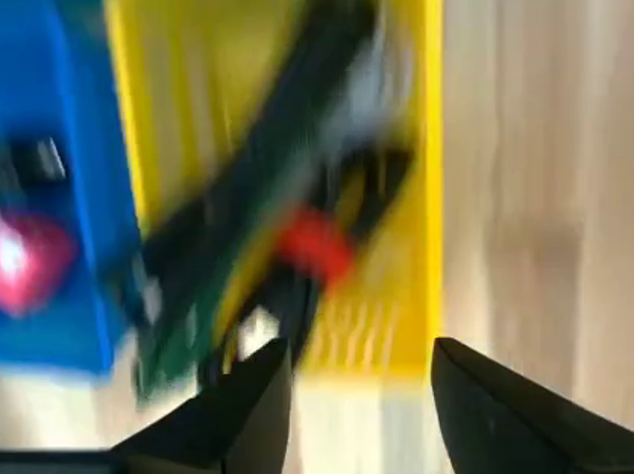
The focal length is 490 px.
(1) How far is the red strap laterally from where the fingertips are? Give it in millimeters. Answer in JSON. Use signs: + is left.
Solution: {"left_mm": 12}
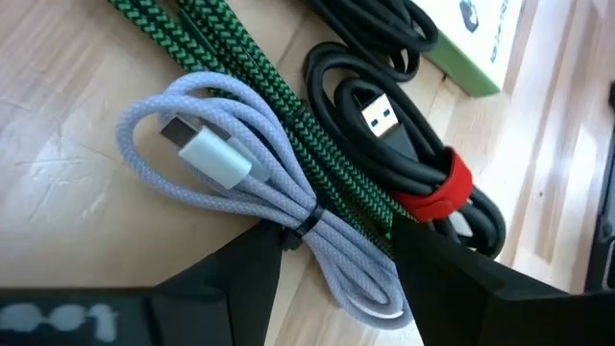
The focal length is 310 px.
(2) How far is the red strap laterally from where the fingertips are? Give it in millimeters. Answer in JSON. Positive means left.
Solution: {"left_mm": -34}
